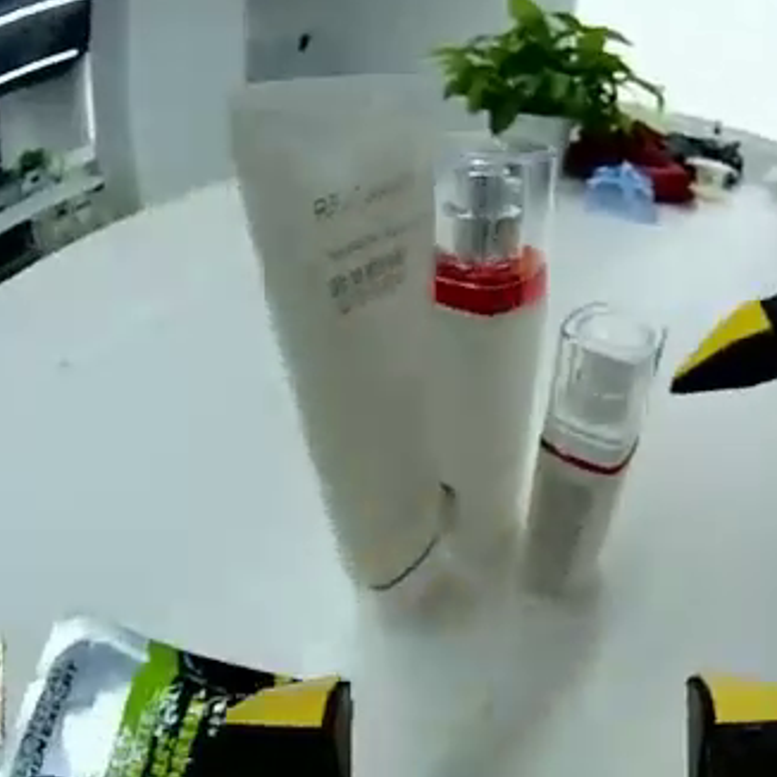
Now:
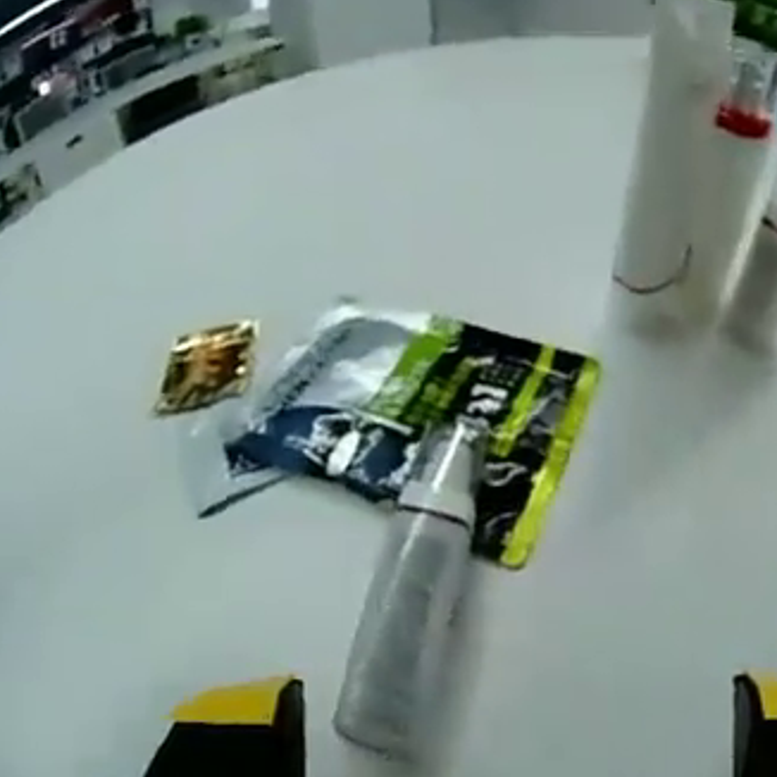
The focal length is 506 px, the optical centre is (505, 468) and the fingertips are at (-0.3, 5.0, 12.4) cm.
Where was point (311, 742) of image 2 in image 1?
out of view
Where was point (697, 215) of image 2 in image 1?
[446, 445]
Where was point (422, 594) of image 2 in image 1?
out of view
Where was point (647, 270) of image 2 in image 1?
[387, 557]
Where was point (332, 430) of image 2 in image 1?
out of view
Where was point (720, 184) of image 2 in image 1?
[474, 390]
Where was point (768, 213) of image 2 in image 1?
[549, 433]
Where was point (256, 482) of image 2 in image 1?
out of view
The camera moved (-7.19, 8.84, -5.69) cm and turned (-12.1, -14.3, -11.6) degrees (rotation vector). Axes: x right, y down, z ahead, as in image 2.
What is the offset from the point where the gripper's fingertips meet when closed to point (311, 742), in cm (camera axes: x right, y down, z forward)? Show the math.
In image 1: out of view, so can't triangulate
Depth by eye ≈ 15.3 cm
Right of the camera ≈ -7.0 cm
Down from the camera ≈ 9.9 cm
Offset = (right, down, depth) - fingertips = (-7.0, 9.9, 15.3) - (-0.3, 5.0, 12.4) = (-6.7, 4.9, 2.9) cm
Between the fingers? no
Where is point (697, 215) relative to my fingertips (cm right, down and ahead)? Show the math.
In image 1: (446, 445)
Lens distortion: too large to triangulate
Depth by eye ≈ 22.5 cm
Right of the camera ≈ 9.9 cm
Down from the camera ≈ -13.1 cm
Offset = (right, down, depth) - fingertips = (9.9, -13.1, 22.5) - (-0.3, 5.0, 12.4) = (10.2, -18.1, 10.1) cm
Between the fingers? no
